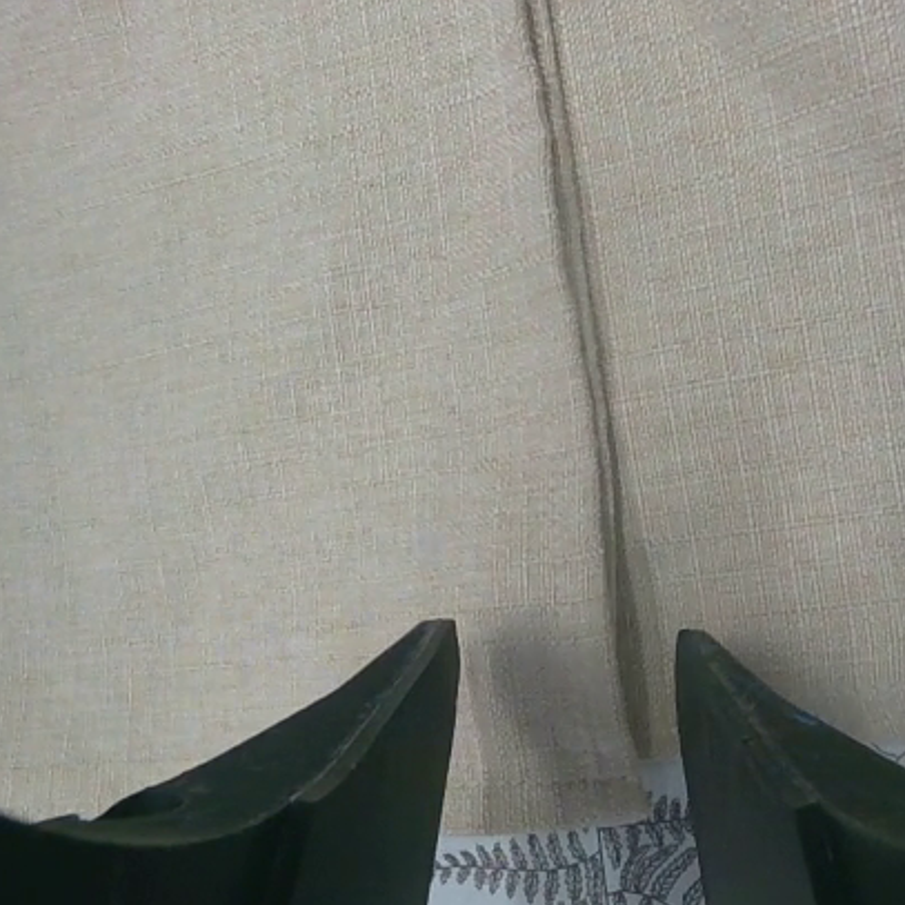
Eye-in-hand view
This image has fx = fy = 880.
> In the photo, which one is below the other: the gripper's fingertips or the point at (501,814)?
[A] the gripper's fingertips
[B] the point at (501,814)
B
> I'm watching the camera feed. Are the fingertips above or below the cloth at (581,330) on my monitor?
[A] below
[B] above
A
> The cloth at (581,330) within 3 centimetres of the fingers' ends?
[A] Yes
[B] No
B
